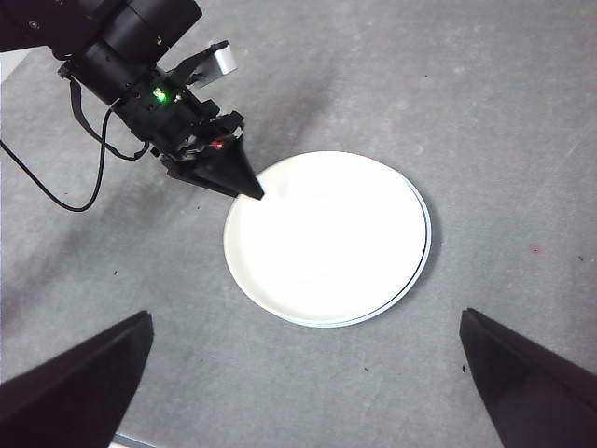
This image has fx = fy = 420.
1. By how much should the gripper move forward to bring its tips level with the white plate located at (326, 239)? A rough figure will do.
About 12in.
2. Is the white plate located at (326, 239) leftwards compared to the claw? (yes/no)
No.
